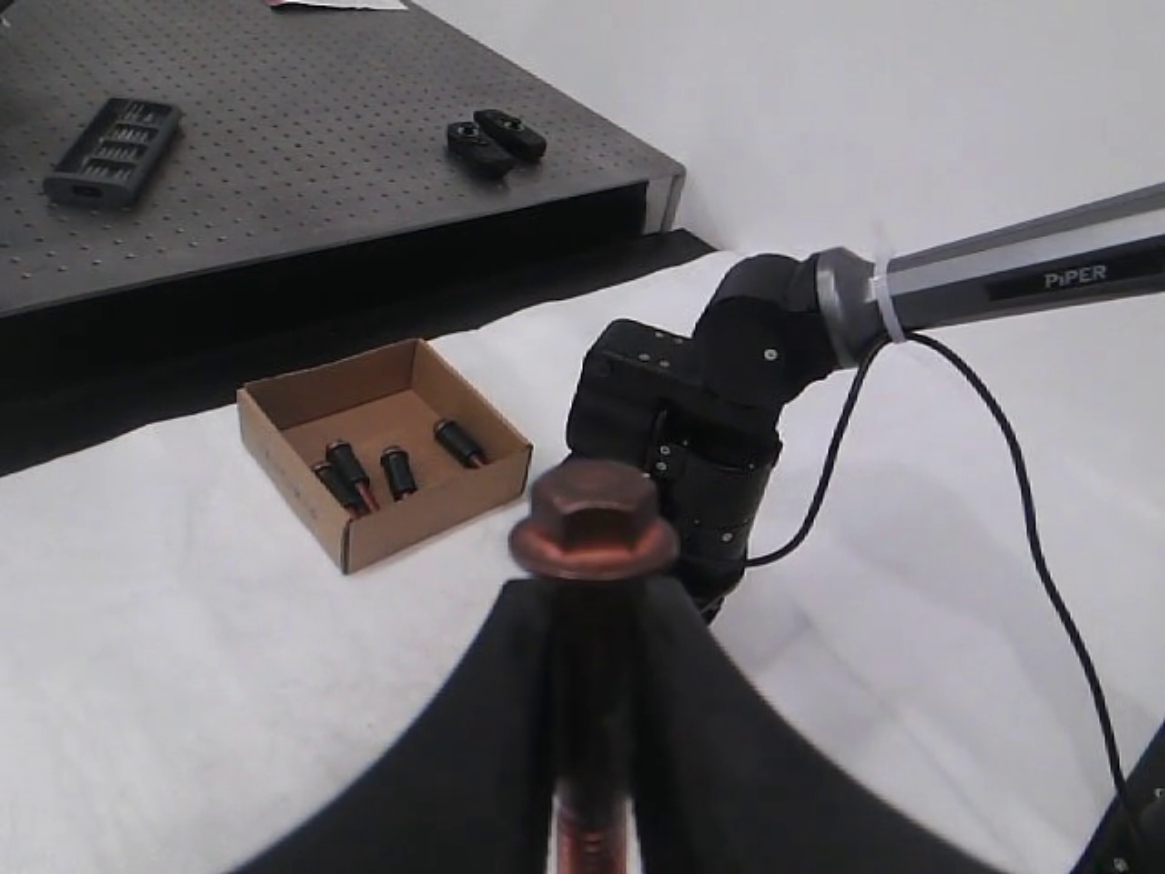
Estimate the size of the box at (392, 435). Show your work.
Physical size: about 15.8 cm
Opposite edges: (278, 487), (481, 395)
Size in the image = sqrt((481 - 278)^2 + (487 - 395)^2) = 223 px
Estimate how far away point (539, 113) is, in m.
1.113
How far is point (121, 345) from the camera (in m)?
0.713
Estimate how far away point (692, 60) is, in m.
1.011
